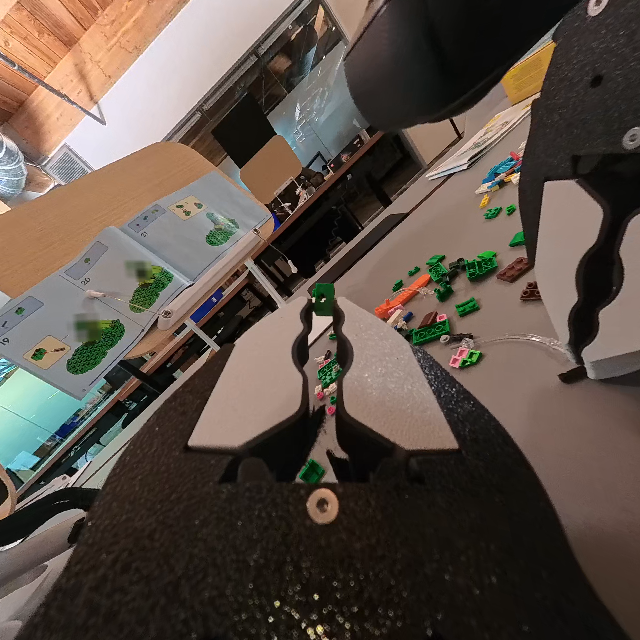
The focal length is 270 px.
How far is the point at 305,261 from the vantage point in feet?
6.57

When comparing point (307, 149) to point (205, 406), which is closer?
point (205, 406)

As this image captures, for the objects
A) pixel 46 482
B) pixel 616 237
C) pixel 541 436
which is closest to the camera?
pixel 616 237

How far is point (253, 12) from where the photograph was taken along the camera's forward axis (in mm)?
2997

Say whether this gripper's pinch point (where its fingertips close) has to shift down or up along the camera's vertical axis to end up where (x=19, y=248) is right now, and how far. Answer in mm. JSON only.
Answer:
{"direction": "up", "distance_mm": 75}

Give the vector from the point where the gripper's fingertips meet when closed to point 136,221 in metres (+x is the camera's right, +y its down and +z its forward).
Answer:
(-0.257, -0.129, 0.232)

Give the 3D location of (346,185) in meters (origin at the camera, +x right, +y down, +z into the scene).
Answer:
(0.163, -0.834, 1.670)

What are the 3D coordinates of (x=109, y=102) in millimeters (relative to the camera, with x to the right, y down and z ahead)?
(-2336, -2418, 2985)

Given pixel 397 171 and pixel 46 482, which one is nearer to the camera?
pixel 46 482

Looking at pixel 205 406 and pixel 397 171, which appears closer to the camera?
pixel 205 406

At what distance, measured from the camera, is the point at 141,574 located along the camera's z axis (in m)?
0.04

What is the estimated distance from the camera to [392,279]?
367mm

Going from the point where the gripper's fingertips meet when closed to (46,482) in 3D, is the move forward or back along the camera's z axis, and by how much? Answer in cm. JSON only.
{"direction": "forward", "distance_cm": 182.7}

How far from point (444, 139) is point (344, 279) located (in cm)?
447.2

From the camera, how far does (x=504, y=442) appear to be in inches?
2.55

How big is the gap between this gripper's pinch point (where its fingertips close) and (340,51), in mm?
4592

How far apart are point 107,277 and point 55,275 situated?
0.169 feet

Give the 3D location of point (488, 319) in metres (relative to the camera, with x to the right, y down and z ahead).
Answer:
(0.129, 0.000, 0.205)

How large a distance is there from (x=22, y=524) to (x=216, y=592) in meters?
0.45

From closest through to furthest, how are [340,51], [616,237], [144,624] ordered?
[144,624]
[616,237]
[340,51]

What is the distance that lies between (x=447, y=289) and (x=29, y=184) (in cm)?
443.7

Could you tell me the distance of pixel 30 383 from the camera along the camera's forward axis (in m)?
3.84

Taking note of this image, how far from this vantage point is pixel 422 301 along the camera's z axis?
0.926 ft

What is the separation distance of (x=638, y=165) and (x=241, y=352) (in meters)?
0.15

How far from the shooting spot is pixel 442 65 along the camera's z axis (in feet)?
0.17

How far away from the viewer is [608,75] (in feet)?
0.28

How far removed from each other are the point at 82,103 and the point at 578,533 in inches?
180.45
